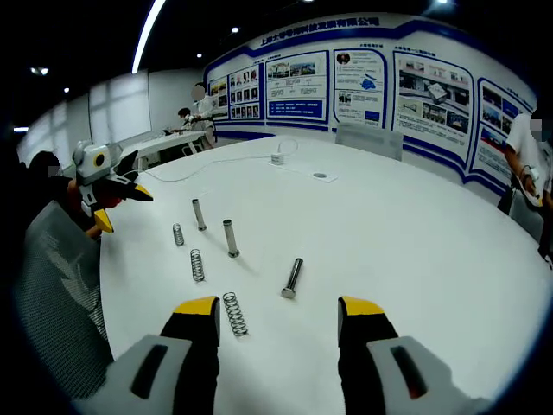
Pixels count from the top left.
- pixel (x=404, y=105) distance to camera: 1.33 meters.
- pixel (x=344, y=207) distance from viewpoint: 0.37 meters.
- pixel (x=399, y=208) or pixel (x=379, y=281) in front: Pixel (x=379, y=281).
